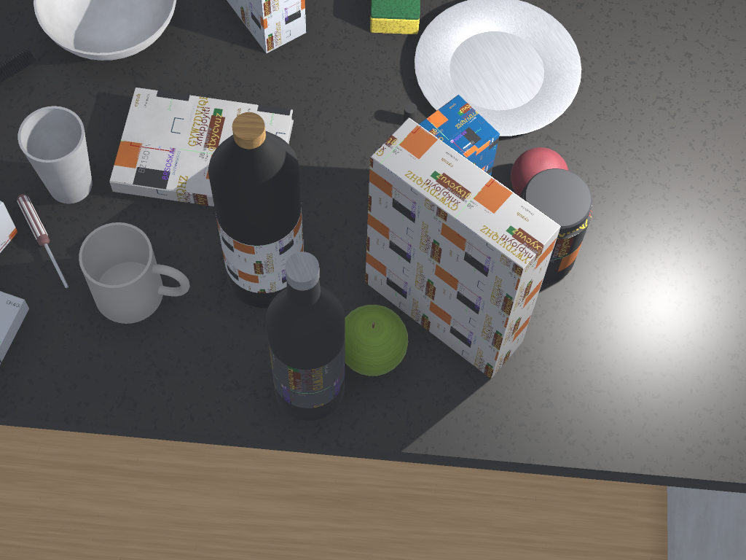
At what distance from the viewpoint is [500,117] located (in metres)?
1.553

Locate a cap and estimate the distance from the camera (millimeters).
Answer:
[410,111], 1529 millimeters

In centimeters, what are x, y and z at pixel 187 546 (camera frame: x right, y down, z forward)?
(-30.1, 43.3, 210.6)

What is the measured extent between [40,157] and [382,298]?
1.379 feet

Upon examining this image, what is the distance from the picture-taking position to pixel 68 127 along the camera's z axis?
145.1cm

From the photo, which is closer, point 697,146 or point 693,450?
point 693,450

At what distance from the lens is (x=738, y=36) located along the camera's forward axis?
1623mm

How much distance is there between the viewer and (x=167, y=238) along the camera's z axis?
1484 millimetres

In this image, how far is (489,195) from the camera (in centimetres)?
120.0

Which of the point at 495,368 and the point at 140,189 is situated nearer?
the point at 495,368

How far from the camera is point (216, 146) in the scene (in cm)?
151.1

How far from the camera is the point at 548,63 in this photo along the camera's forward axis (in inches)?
62.63

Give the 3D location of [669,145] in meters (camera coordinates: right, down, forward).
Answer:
(0.356, -0.161, 1.553)

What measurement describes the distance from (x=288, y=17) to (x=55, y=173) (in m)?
0.345

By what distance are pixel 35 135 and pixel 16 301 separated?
0.187 meters

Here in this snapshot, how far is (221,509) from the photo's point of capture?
83.99 inches

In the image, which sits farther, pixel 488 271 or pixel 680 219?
pixel 680 219

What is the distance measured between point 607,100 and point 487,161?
263 millimetres

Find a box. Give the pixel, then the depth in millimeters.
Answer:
(454, 246), 1234 millimeters
